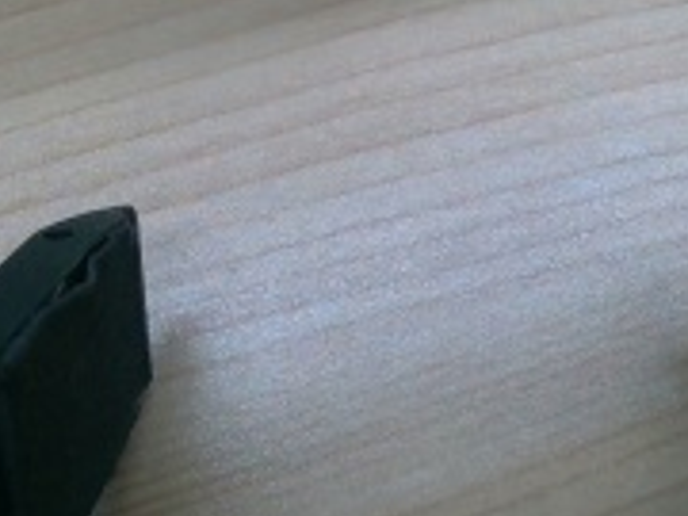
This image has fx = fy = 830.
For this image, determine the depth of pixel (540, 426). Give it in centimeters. 10.3 cm
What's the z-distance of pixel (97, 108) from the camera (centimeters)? 12.5 cm
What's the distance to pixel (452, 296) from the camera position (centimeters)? 11.0 cm
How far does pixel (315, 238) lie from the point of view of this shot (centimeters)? 11.4 cm
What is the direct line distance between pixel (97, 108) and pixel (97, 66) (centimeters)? 0.8 cm
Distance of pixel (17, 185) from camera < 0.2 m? Yep
